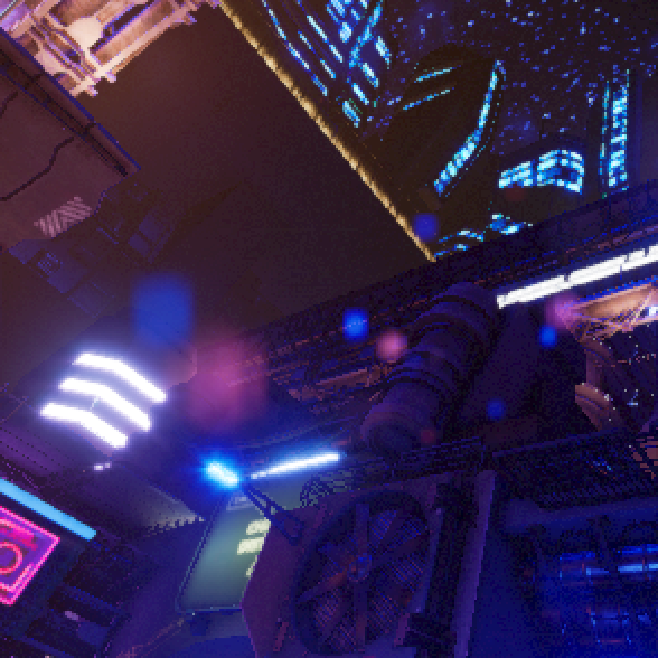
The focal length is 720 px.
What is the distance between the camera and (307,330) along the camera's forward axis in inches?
2663

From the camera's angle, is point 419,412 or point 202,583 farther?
point 202,583

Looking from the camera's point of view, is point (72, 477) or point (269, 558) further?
point (72, 477)

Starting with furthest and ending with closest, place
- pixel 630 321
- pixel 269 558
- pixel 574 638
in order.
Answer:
pixel 630 321 → pixel 269 558 → pixel 574 638

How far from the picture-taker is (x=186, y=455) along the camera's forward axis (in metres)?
36.6

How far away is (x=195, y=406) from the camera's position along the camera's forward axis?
124ft

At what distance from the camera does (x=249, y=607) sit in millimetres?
18912

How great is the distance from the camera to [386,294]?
2452 inches

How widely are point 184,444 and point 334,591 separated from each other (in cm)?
1943

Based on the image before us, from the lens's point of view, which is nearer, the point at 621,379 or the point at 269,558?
the point at 269,558

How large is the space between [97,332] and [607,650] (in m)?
55.5

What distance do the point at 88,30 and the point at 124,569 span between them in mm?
20876

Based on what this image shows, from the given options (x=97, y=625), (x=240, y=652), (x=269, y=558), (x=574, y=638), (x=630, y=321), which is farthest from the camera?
(x=630, y=321)

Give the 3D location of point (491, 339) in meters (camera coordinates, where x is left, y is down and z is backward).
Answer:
(-6.51, 0.42, -27.49)

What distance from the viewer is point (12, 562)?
93.6 ft

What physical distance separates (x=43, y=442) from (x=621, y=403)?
42.9 meters

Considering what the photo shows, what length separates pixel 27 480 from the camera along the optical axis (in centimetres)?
2909

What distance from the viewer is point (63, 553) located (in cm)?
2954

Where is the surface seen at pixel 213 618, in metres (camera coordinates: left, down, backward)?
(4.00, 10.83, -27.96)

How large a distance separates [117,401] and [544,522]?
51303 millimetres

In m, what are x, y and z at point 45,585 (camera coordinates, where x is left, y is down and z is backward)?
(10.12, 9.57, -29.15)

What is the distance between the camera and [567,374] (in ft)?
102

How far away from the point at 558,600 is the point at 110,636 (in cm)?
2308
